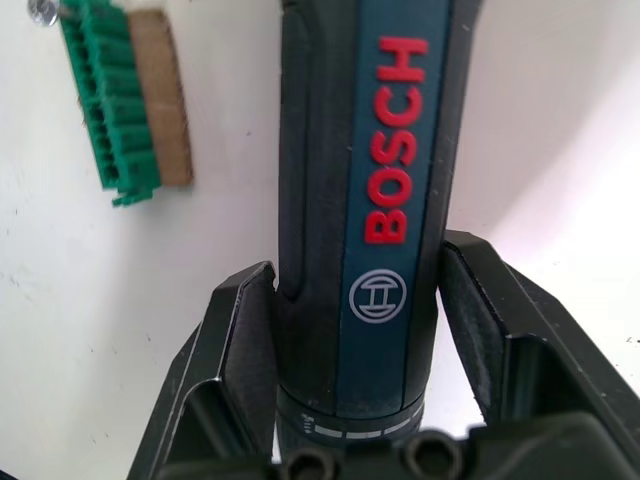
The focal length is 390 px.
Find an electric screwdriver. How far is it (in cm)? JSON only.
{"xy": [374, 69], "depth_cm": 6.4}
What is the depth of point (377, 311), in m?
0.079
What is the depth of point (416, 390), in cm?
9.3
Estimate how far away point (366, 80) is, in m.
0.065
